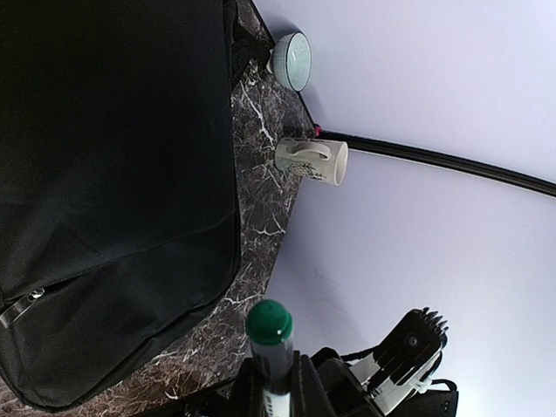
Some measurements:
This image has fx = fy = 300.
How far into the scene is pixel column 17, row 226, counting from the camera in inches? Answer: 4.9
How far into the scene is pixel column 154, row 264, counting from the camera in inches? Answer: 10.1
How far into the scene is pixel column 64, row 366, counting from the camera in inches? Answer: 6.4
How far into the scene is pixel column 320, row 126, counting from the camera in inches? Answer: 33.8
